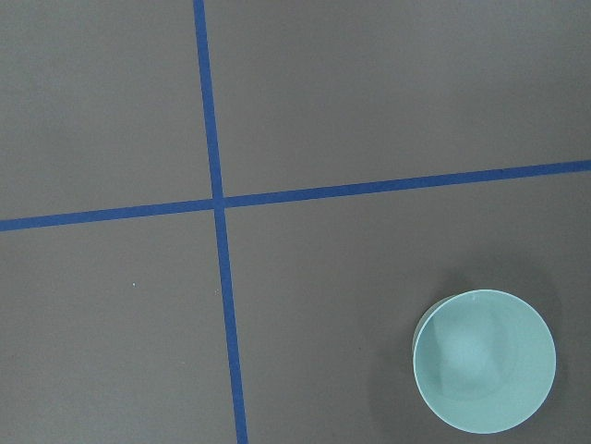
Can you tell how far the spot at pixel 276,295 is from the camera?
about 40.4 cm
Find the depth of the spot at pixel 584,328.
about 40.4 cm
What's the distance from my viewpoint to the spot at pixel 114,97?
about 40.6 cm
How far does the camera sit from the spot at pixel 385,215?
about 40.4 cm
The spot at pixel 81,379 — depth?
about 40.5 cm
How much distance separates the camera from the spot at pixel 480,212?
about 40.4 cm
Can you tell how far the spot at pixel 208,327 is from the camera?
about 40.4 cm
